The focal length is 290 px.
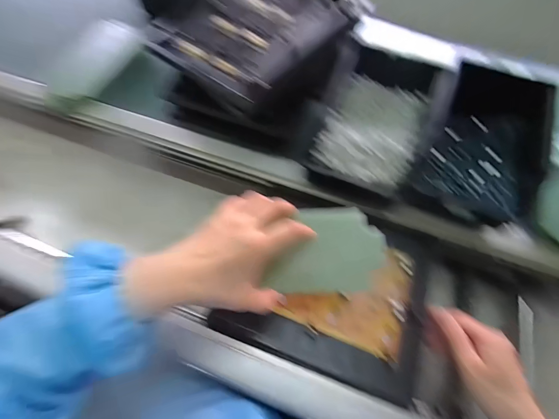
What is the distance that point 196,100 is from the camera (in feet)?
1.698

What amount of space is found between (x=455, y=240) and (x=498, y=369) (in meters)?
0.196

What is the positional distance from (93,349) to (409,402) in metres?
0.335

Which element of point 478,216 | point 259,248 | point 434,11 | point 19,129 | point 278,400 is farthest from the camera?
point 19,129

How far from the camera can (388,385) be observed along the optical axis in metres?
0.342

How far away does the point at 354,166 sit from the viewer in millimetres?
440

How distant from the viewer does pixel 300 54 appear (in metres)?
0.431

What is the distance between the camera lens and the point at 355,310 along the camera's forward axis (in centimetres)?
37.9

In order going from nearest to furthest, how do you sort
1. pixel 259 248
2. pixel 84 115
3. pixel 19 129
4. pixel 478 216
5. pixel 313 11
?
pixel 259 248 → pixel 478 216 → pixel 313 11 → pixel 84 115 → pixel 19 129

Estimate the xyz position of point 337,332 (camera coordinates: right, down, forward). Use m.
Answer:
(0.075, 0.159, 0.371)

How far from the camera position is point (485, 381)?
28.6 centimetres

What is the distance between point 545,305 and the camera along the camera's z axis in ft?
1.626

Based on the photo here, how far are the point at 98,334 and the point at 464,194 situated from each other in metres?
0.469

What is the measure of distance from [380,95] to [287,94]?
163mm

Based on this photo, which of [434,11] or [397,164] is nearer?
[397,164]

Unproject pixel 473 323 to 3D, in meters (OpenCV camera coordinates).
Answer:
(0.221, 0.130, 0.328)

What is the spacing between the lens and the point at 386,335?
0.368 meters

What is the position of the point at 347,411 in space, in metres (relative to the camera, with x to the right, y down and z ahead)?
(0.078, 0.230, 0.329)

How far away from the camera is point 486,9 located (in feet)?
1.738

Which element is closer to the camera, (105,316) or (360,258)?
(105,316)

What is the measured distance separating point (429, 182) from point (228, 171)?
336 mm

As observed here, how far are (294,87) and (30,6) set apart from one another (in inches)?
34.64

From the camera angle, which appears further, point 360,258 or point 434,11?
point 434,11
